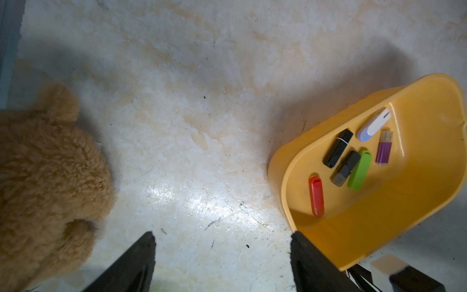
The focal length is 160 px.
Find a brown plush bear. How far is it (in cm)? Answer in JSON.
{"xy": [45, 177], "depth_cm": 13.1}
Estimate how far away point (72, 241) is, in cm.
16.8
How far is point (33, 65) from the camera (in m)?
0.177
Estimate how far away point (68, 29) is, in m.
0.177
